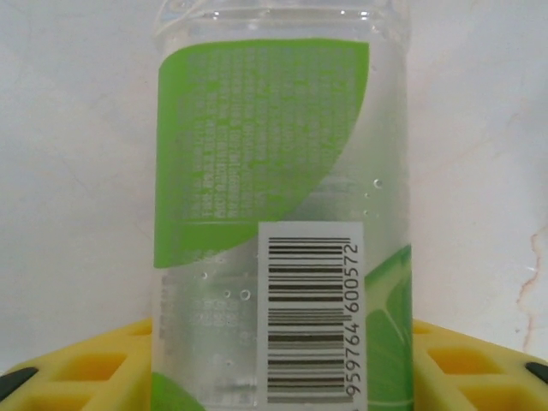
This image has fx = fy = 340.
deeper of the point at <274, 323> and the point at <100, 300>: the point at <100, 300>
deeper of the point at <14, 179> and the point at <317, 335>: the point at <14, 179>
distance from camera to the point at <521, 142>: 0.12 m
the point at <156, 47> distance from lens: 0.12 m
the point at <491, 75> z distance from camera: 0.12 m
